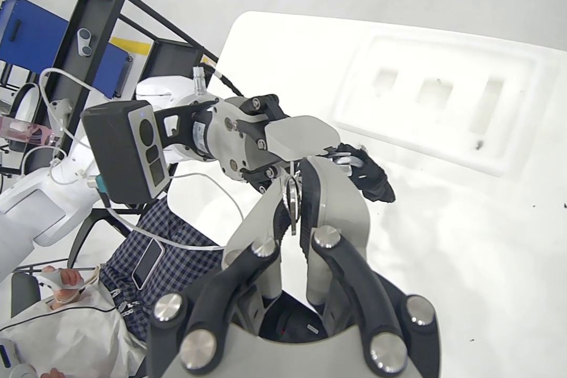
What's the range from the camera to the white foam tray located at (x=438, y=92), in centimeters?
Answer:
approx. 43.4 centimeters
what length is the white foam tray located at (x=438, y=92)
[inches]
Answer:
approx. 12.8 inches
